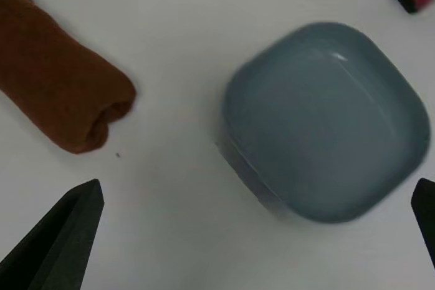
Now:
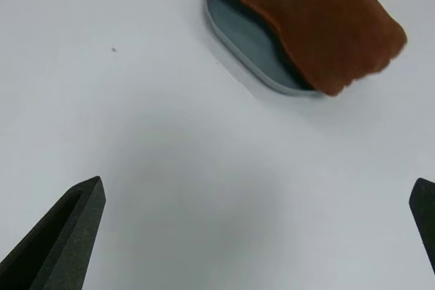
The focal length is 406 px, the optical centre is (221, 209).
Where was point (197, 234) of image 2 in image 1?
out of view
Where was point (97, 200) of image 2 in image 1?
on the gripper
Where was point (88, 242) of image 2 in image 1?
on the gripper
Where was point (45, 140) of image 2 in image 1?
hidden
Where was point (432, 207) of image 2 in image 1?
on the gripper
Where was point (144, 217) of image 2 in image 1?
out of view
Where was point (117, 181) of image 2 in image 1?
out of view
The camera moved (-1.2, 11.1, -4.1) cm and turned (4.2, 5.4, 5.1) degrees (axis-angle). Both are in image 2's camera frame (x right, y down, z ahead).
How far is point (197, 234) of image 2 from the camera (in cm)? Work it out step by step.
In image 1: out of view, so can't triangulate
Depth by eye: about 29.7 cm
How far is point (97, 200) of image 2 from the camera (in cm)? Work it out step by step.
In image 1: it moves with the camera, so can't triangulate
Depth by eye: about 11.6 cm
